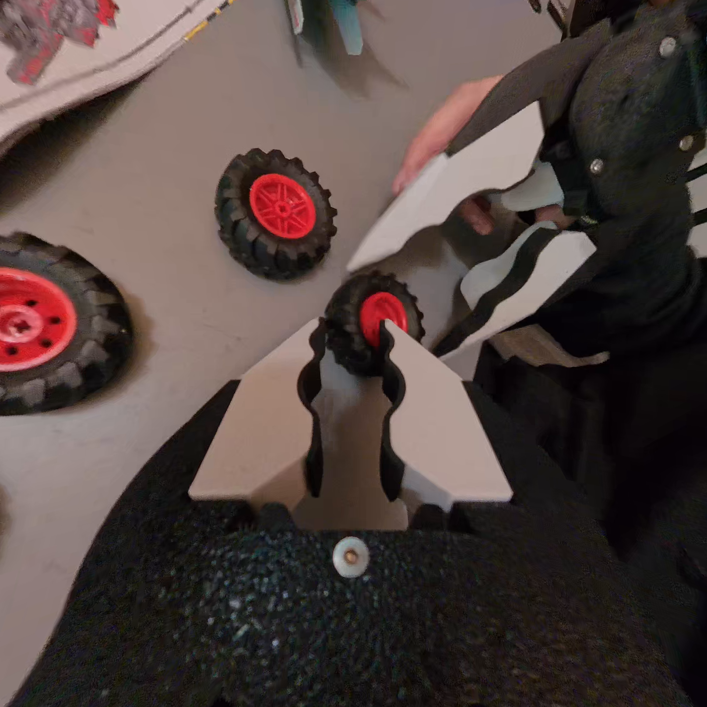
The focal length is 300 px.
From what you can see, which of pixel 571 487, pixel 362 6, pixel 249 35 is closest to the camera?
pixel 571 487

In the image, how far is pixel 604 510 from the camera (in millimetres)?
222

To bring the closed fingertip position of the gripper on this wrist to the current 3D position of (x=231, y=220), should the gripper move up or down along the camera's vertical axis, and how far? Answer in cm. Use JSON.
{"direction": "up", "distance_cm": 4.1}

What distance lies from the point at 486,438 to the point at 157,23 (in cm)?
23.1

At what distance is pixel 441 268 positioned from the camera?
0.218 metres

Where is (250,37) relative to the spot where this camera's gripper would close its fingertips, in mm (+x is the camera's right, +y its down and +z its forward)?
(-58, -163, 14)

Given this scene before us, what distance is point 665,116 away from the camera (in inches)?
4.97

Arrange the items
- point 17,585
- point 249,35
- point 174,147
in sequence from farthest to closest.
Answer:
point 249,35, point 174,147, point 17,585

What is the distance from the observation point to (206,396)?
0.131m

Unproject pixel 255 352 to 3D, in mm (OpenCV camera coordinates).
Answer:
(-48, 0, 144)

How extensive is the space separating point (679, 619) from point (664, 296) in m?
0.237

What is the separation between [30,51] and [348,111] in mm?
152

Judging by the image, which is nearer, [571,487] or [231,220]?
[571,487]

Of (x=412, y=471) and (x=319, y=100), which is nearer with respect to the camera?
(x=412, y=471)

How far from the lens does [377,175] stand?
200 mm

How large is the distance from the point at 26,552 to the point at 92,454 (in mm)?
33

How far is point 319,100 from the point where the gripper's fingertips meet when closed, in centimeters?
14.8

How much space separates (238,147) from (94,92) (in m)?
0.057

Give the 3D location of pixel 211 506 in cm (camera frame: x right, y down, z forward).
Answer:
(-2.9, 3.2, 6.2)

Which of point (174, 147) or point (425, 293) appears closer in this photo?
point (174, 147)

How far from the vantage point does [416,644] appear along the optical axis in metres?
0.041

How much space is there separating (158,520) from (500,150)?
0.564 feet

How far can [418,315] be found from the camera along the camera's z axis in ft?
0.545

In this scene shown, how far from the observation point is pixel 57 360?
0.091m

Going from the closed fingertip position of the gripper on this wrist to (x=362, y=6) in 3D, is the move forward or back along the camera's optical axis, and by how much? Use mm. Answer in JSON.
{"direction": "forward", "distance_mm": 63}

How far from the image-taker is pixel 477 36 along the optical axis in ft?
0.954

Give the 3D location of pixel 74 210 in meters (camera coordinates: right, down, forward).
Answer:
(-0.110, -0.056, 0.117)
